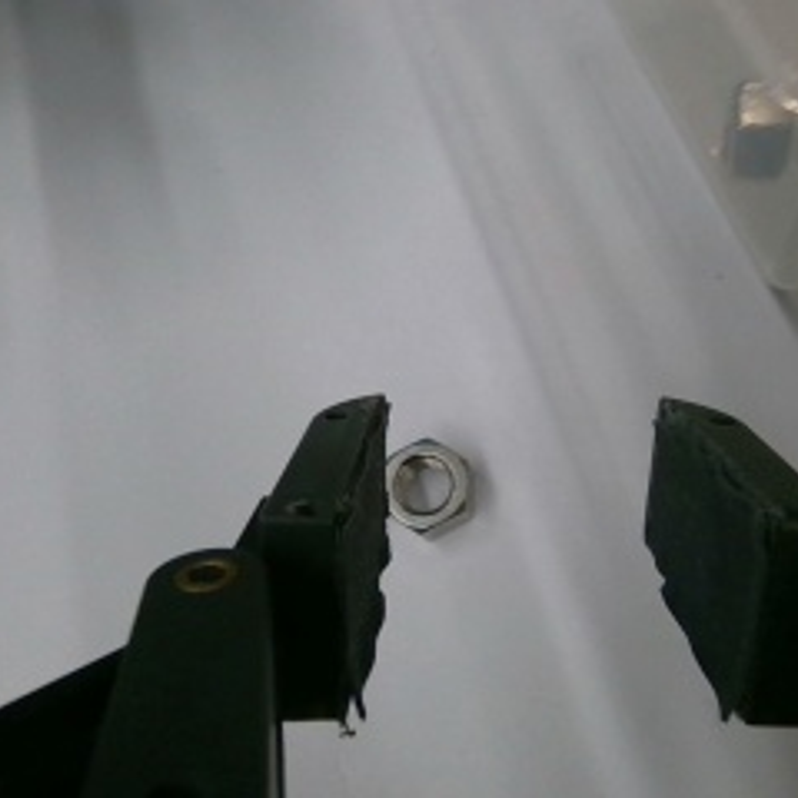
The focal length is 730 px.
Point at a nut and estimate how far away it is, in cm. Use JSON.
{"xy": [427, 457], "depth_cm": 18.1}
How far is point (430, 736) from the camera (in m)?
0.17
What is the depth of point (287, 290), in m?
0.21
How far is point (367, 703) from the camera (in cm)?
17.1
